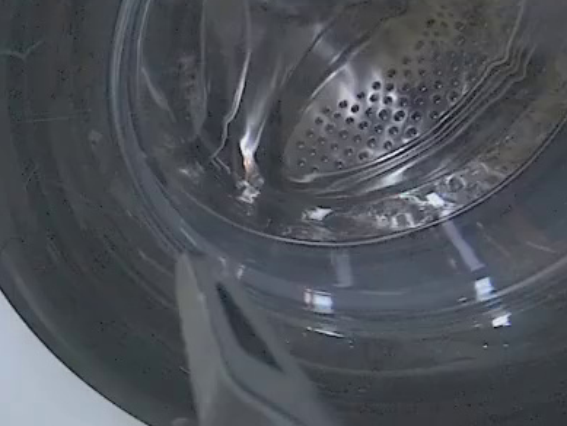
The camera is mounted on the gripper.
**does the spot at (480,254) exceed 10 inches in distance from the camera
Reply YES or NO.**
YES

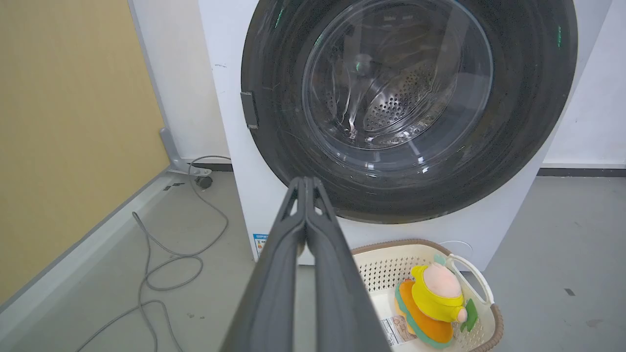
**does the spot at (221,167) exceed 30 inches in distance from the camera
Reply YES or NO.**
YES

